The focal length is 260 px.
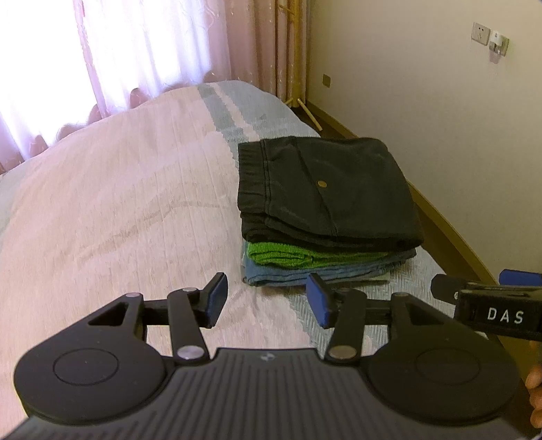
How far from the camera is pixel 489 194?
90.1 cm

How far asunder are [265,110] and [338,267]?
664 mm

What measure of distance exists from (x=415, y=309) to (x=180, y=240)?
0.514 metres

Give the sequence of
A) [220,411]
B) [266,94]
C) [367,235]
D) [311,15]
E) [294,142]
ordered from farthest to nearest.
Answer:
[311,15] → [266,94] → [294,142] → [367,235] → [220,411]

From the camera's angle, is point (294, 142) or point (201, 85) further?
point (201, 85)

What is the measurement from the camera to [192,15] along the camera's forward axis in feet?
3.782

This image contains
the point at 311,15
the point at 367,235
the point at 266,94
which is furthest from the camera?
the point at 311,15

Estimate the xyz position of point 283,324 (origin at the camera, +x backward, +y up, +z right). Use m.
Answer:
(-0.430, -0.184, 0.022)

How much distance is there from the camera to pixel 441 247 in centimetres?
121.5

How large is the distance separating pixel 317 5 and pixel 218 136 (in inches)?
59.60

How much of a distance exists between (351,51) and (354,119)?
19.15 inches

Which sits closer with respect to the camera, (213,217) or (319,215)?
(319,215)

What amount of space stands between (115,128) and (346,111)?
4.925 ft

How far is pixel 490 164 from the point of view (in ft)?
2.766

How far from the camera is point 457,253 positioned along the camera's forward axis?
117.8 cm

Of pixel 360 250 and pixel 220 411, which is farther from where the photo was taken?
pixel 360 250

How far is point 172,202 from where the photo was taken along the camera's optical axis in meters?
0.591

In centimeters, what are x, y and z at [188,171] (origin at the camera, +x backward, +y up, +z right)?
(-64.8, 12.6, -21.5)

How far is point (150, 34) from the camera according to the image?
109.3cm

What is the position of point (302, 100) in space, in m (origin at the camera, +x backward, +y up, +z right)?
(-1.964, 0.980, 0.259)

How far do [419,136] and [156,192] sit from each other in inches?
51.72

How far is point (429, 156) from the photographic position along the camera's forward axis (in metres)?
1.188

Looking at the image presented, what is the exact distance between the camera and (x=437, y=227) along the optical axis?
1.289 m
